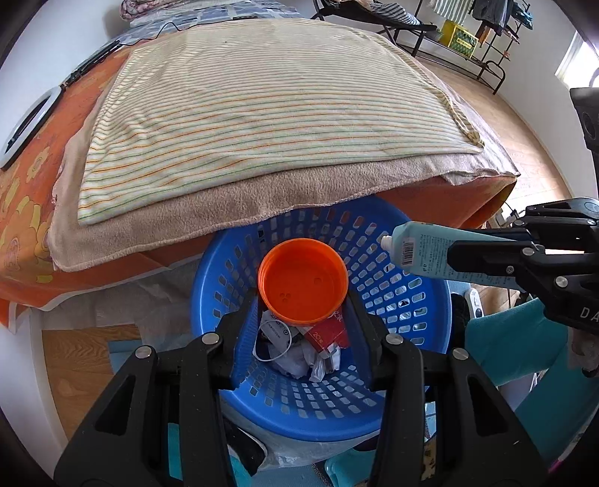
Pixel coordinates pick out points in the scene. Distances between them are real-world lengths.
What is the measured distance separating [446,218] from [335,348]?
11.56 inches

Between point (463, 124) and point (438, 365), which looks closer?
point (438, 365)

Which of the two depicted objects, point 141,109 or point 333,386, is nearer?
point 141,109

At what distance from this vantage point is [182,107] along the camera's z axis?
185mm

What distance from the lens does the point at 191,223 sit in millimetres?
153

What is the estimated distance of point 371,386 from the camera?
6.3 cm

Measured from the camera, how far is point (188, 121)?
0.179m

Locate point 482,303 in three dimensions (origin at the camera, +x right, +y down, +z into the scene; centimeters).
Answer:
(49.9, 18.5, 47.0)

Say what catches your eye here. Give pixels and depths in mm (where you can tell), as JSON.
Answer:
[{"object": "tube", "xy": [416, 255], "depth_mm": 128}, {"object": "orange flowered cover", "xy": [26, 225]}, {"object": "red packet", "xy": [326, 333], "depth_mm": 340}, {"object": "orange plastic cap", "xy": [304, 282], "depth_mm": 126}, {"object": "blue perforated basket", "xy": [408, 277]}, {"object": "beige blanket", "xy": [232, 206], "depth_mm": 158}]

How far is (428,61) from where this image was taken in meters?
1.375

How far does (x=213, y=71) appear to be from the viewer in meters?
0.224

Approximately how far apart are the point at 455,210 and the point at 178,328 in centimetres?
54.4

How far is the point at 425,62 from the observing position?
4.389 feet

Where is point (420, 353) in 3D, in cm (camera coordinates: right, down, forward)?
(4.2, 4.1, 6.5)

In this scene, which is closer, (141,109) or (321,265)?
(321,265)

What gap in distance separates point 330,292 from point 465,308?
0.522 m

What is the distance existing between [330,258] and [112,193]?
17.4cm

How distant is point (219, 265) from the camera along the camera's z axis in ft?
0.693
